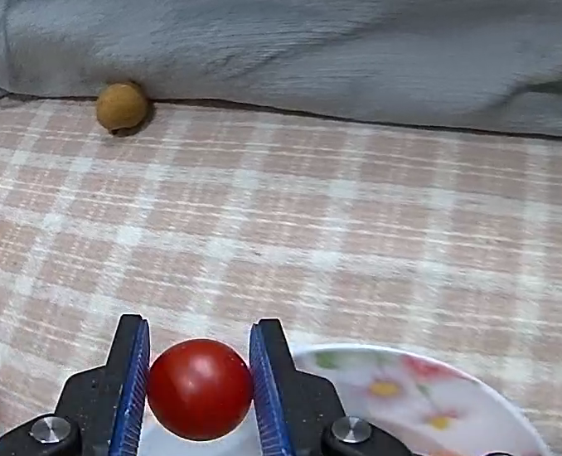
the plate at pixel (505, 410) camera distance (centimeters):
16.1
measured depth of the tomato at pixel (201, 390) (centimeters):
11.3
depth to the surface at (201, 88) (centimeters):
26.4
